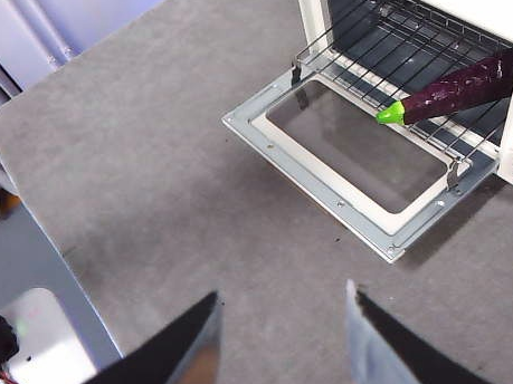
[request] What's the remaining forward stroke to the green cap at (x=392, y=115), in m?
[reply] 0.411 meters
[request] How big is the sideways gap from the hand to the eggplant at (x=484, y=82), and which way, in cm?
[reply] right by 19.0 centimeters
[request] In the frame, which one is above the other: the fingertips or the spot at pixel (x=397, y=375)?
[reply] the fingertips
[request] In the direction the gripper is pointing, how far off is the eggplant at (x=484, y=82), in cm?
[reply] 39.7 centimeters
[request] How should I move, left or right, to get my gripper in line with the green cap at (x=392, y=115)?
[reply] right
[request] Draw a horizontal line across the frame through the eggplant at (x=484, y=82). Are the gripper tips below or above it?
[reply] below
